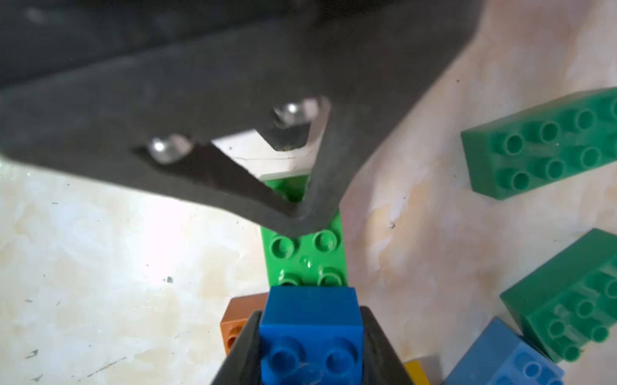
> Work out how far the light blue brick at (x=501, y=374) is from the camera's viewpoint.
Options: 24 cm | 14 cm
14 cm
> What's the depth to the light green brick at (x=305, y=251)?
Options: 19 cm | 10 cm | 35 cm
10 cm
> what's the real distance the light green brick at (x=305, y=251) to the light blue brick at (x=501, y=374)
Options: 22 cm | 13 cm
13 cm
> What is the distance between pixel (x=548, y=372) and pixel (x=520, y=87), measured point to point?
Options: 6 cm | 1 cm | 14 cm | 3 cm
14 cm
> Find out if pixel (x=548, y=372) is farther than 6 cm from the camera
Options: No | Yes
Yes
